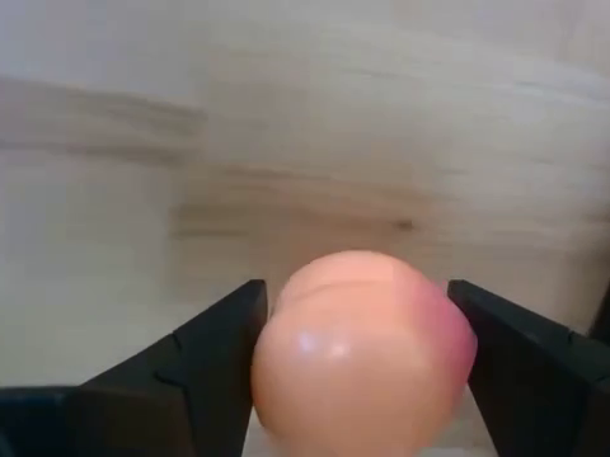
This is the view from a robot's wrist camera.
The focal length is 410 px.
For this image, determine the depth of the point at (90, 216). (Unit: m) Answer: 0.115 m
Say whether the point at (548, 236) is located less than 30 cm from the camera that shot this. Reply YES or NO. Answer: YES
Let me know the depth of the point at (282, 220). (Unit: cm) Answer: 12.1 cm
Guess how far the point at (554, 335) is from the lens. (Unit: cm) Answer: 7.1 cm
